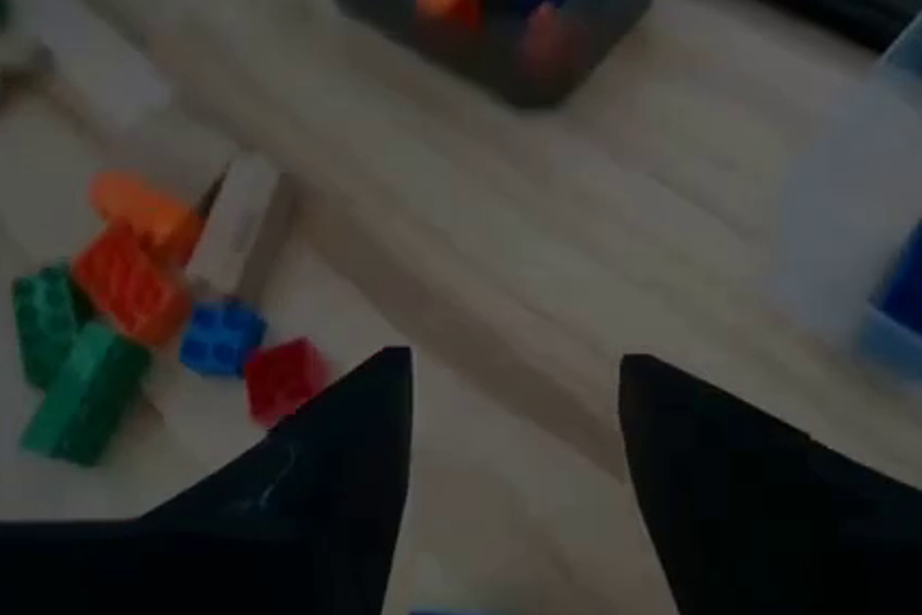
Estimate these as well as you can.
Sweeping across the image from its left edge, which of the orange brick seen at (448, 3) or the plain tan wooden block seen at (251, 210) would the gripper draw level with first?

The plain tan wooden block

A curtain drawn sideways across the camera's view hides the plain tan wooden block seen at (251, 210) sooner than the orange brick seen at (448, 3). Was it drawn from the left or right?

Left

